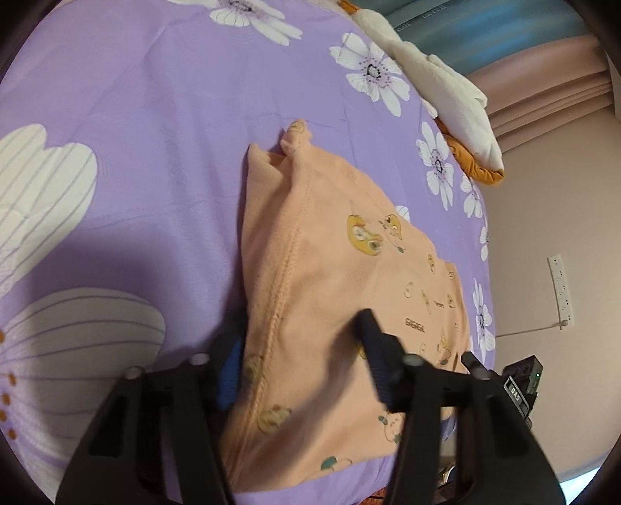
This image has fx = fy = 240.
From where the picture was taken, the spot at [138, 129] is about 0.089 m away.
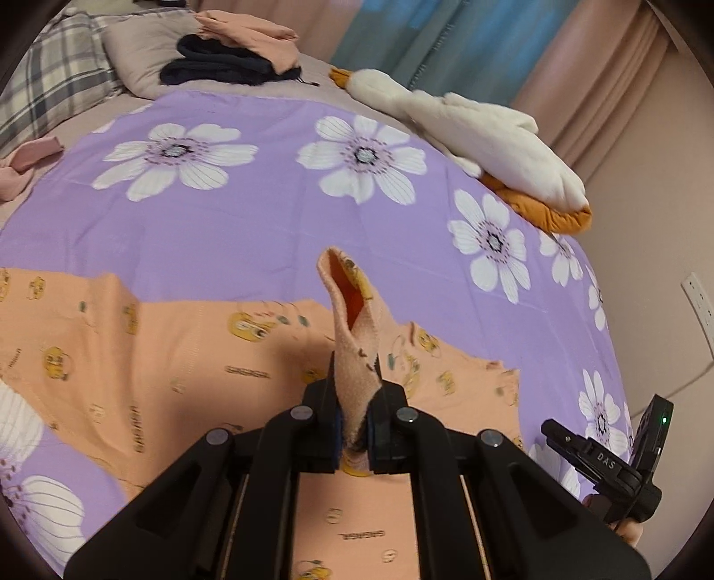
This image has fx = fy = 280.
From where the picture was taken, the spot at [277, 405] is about 0.182 m away.
